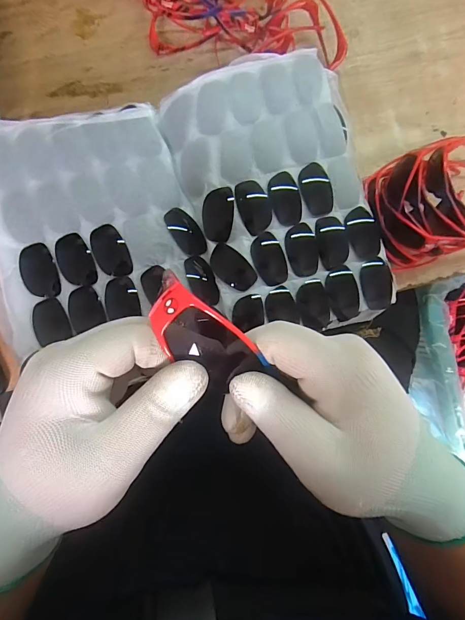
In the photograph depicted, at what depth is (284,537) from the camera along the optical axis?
0.249 m

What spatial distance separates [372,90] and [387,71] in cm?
3.5

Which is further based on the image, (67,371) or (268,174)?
(268,174)

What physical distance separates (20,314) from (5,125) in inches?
7.48

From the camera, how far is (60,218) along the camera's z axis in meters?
0.360

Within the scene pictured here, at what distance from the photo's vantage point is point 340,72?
19.98 inches

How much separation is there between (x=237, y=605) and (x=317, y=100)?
44.7 centimetres

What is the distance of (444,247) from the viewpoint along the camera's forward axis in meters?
0.443

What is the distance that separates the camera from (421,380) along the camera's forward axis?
600 mm

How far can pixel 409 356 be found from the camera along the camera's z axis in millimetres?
522

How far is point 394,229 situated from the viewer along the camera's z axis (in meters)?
0.456

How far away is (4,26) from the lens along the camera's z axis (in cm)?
47.5

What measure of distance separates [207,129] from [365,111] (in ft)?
0.920

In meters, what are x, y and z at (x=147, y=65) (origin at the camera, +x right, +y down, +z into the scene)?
(-0.118, -0.341, 0.493)

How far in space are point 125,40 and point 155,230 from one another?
1.065ft

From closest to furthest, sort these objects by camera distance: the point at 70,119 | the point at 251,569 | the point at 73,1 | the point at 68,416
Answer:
the point at 68,416
the point at 251,569
the point at 70,119
the point at 73,1

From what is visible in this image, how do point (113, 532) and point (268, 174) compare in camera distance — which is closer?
point (113, 532)

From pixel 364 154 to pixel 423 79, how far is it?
0.457 feet

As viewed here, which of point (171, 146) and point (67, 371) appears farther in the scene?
point (171, 146)

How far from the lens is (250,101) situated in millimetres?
370

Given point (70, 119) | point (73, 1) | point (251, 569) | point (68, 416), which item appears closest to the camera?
point (68, 416)

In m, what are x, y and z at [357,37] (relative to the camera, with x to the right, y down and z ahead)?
(0.180, -0.392, 0.510)

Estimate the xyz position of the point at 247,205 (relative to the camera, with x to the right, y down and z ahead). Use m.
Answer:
(0.017, -0.116, 0.395)
